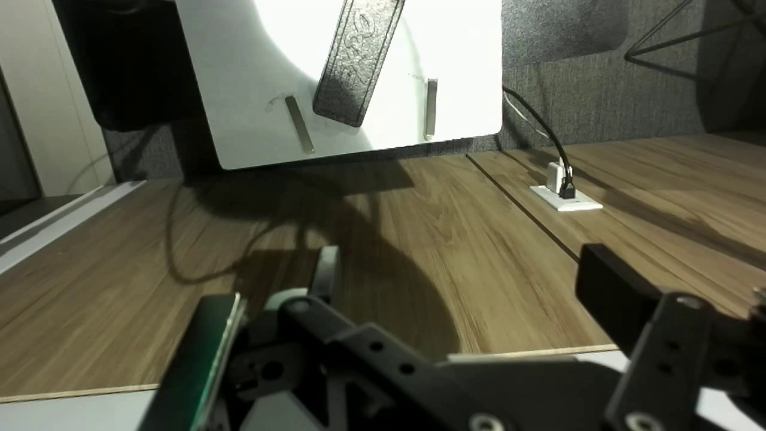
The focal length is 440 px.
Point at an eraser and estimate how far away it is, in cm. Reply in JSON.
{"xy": [359, 62], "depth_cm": 40.7}
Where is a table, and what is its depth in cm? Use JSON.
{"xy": [239, 108], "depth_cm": 44.8}
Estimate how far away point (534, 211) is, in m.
0.815
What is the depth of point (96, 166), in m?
1.293
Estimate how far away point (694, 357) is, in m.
0.089
